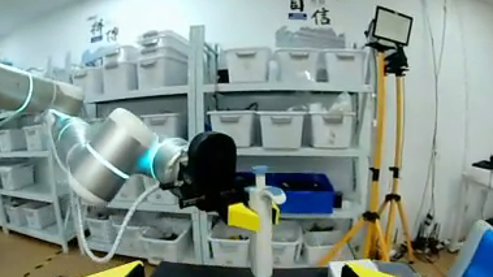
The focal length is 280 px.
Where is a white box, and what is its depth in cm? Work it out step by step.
Pixel: (281, 126)
Opposite edges: (261, 129), (302, 131)
Span in pixels = sqrt((302 - 261)**2 + (131 - 129)**2) = 41 px
Real span ~ 25.6 cm
Depth = focal length * real span / span in pixels = 280 * 25.6 / 41 = 174.8 cm
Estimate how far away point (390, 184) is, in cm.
216.6
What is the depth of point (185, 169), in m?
0.41
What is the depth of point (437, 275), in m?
1.67
